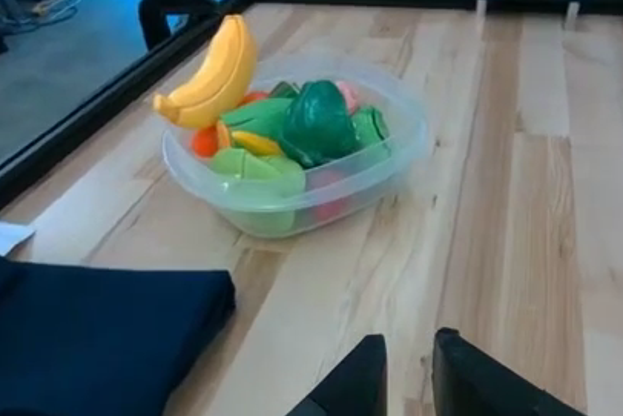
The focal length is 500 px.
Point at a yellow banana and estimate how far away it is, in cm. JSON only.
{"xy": [215, 75], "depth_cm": 34.3}
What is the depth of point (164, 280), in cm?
27.9
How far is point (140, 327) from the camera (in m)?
0.25
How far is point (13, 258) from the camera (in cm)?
32.3
